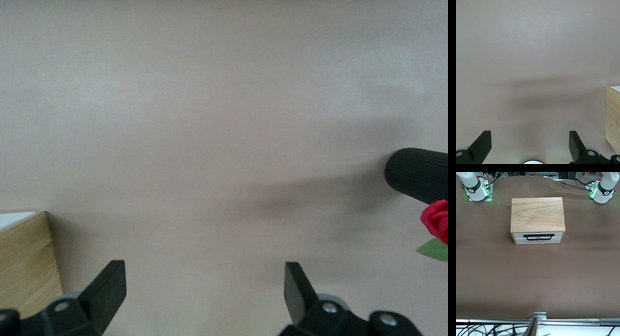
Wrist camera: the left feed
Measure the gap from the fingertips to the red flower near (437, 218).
Around 8.0 inches to the red flower near (437, 218).
